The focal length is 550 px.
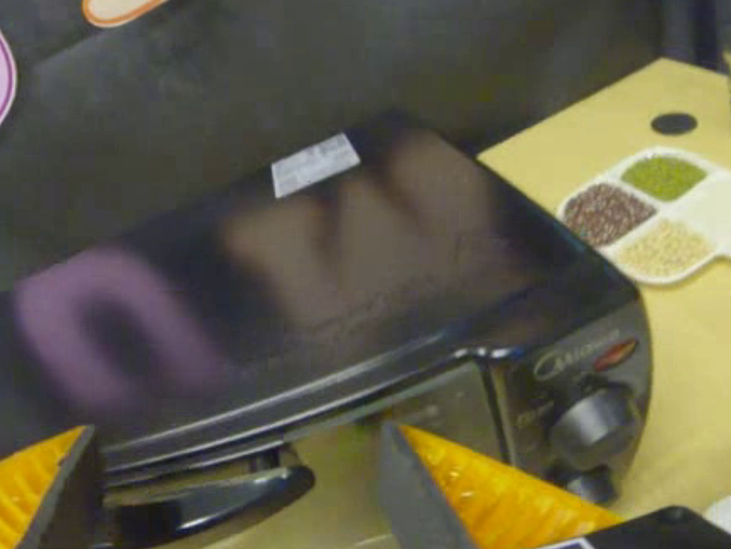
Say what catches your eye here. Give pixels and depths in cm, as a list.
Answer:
- black toaster oven (314, 299): 20.0 cm

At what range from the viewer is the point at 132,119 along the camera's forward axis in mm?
536

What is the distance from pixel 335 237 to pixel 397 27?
0.434 meters

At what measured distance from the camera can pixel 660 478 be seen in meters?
0.277

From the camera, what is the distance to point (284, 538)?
20.0 cm

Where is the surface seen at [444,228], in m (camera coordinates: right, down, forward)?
(0.030, -0.019, 0.208)

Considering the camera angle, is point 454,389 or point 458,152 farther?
point 458,152

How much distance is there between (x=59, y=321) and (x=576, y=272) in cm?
24.1

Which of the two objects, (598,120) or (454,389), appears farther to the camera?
(598,120)

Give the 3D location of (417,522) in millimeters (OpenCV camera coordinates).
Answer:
(15, 65, 114)

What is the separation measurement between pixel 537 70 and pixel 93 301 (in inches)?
23.47

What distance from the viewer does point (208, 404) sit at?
0.562 ft

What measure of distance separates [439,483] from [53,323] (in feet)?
0.745

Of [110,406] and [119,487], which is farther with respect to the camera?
[110,406]

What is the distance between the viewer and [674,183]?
46.6cm

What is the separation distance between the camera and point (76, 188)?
1.853 ft

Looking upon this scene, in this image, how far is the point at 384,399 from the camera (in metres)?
0.156

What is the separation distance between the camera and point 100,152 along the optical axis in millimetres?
548
